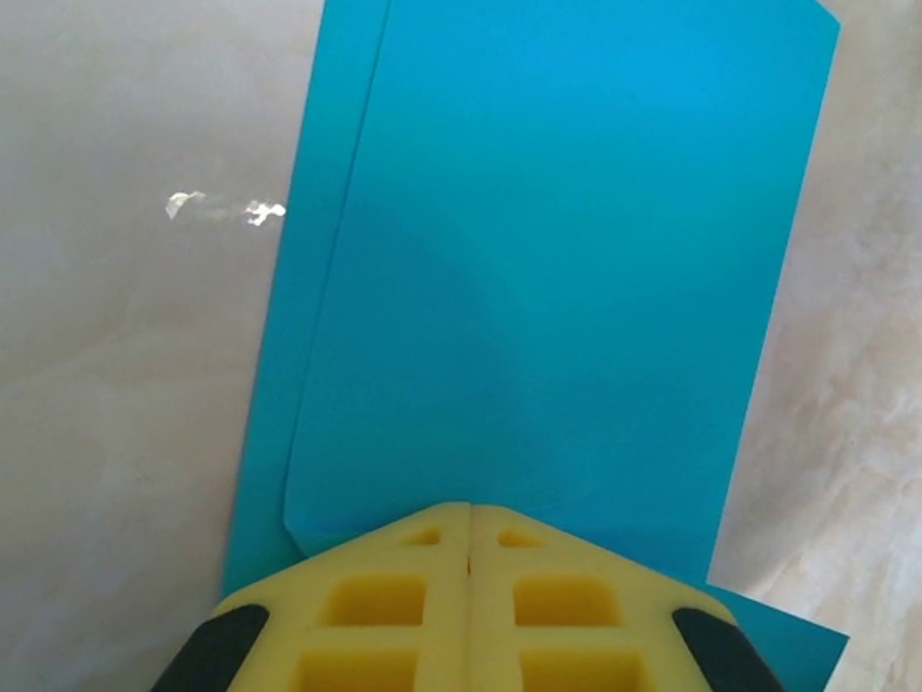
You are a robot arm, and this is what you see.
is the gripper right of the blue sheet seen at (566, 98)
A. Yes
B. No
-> B. No
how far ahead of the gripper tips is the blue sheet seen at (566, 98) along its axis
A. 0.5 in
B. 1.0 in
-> B. 1.0 in
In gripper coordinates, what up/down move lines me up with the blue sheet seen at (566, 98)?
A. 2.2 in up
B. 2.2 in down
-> A. 2.2 in up
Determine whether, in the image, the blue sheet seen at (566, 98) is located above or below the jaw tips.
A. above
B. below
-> A. above
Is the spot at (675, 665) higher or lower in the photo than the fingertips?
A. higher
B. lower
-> B. lower
